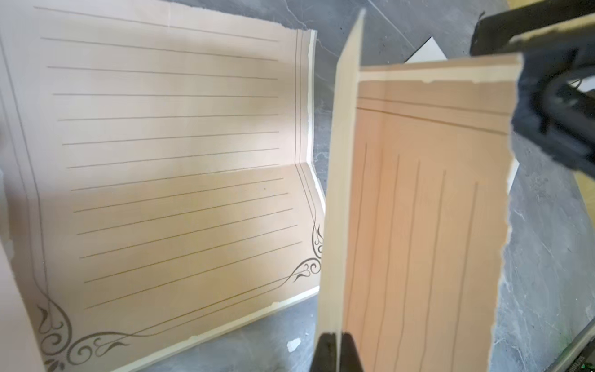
I'd like the distance from the camera to the spot at 521,232. Roughly is fine.
38 centimetres
I'd like the distance from the camera to the spot at 420,36. Roughly is fine.
39 centimetres
I'd like the distance from the camera to the spot at 160,92. Roughly is fine.
19 centimetres
I'd like the distance from the camera to the spot at 143,290. Roughly is fine.
18 centimetres
I'd like the distance from the camera to the spot at 137,170. Roughly is fine.
20 centimetres
